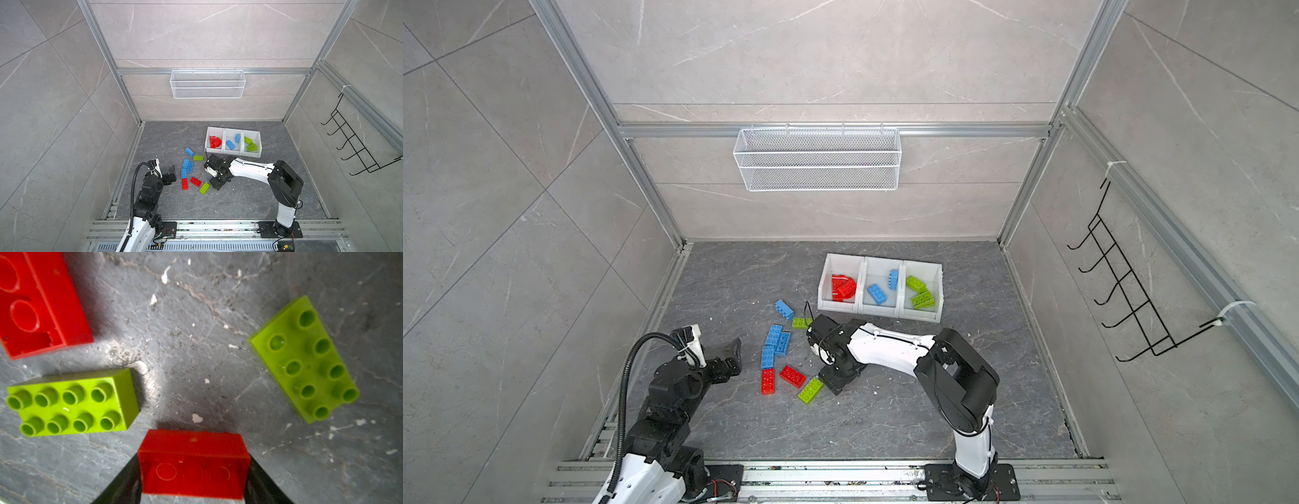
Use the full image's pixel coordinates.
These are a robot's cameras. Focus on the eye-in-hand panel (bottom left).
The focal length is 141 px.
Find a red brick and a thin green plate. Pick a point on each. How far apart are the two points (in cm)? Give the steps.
Red brick: at (193, 472), depth ≈ 8.2 cm
Thin green plate: at (306, 361), depth ≈ 7.8 cm
Gap across the image ≈ 8.7 cm
Depth gap = 8.2 - 7.8 = 0.4 cm
Total distance = √(gap across the image² + depth gap²) = √(8.7² + 0.4²) = 8.7 cm
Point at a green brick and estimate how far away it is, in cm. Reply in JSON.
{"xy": [71, 405], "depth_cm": 7.5}
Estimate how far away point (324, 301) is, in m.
0.077
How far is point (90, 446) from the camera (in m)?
0.113
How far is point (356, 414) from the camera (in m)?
0.095
